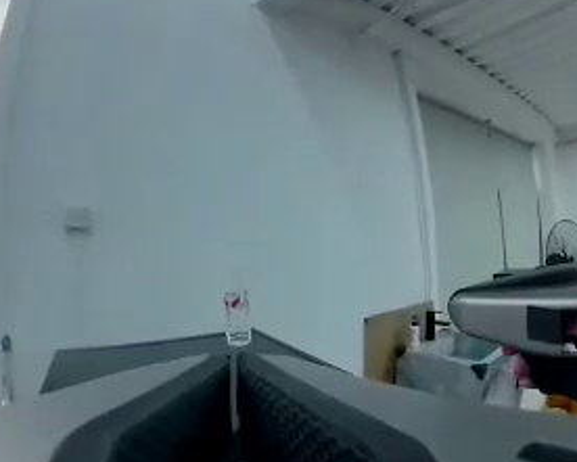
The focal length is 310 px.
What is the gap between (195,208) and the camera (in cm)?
127.0

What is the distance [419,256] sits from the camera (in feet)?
6.831

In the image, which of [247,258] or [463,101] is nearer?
[247,258]

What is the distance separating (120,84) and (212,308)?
1024 mm

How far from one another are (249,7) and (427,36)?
5.138 ft

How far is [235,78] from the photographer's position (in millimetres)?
1402

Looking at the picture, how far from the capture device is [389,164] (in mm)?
1989

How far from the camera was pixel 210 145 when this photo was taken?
1316 millimetres

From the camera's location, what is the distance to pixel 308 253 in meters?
1.573

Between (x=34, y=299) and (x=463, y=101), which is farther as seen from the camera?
(x=463, y=101)

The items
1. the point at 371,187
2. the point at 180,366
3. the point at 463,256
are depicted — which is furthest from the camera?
the point at 463,256

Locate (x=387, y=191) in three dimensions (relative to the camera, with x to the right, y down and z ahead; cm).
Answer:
(61.8, -23.8, 195.1)

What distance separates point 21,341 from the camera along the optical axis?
2.849ft

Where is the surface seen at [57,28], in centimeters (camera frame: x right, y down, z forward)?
(-94.8, -85.1, 94.4)

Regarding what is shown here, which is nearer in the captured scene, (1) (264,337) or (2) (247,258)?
(1) (264,337)

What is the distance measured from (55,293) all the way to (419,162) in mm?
2235

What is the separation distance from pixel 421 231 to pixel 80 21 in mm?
2280

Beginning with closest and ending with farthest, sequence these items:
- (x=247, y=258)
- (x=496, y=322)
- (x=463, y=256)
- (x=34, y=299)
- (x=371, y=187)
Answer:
1. (x=496, y=322)
2. (x=34, y=299)
3. (x=247, y=258)
4. (x=371, y=187)
5. (x=463, y=256)

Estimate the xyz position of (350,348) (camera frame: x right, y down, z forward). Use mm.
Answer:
(338, 627, 1685)

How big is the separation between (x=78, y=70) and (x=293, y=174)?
1094 millimetres

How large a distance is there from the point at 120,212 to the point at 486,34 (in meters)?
2.953

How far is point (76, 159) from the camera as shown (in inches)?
39.64

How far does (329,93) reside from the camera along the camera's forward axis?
5.703ft
